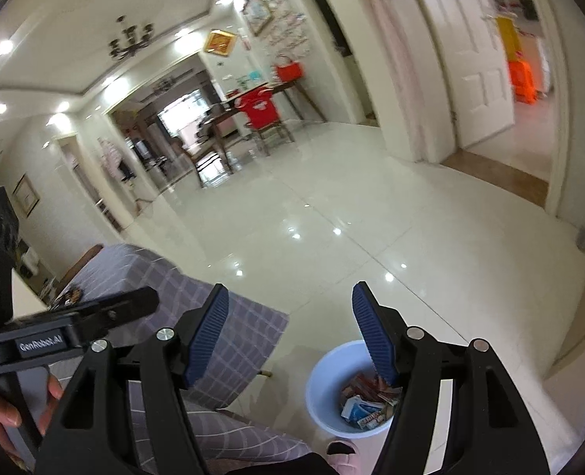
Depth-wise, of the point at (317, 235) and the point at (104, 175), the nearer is the point at (317, 235).
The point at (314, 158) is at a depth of 7 feet.
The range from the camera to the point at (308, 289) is 4 feet.
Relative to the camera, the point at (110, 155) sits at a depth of 10 feet.
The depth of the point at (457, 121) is 4 feet.
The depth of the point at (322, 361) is 2 feet.
